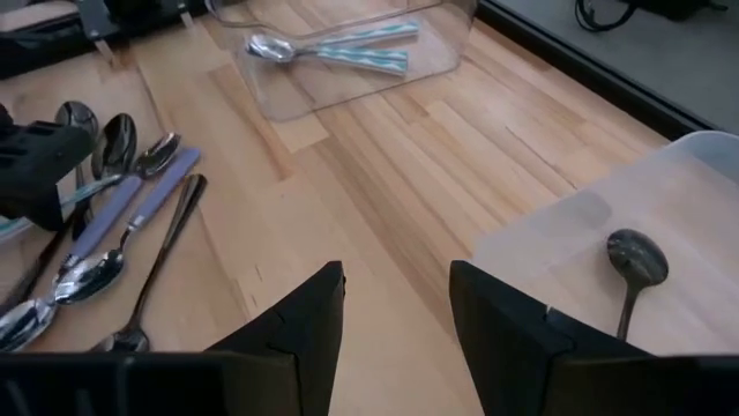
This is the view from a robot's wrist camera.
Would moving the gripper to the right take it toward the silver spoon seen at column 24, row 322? No
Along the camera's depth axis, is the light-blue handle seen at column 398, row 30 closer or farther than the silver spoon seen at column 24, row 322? Farther
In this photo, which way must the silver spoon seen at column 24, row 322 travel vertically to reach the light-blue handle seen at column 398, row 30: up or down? Up
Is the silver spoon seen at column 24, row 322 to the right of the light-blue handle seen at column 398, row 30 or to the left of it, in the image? Left
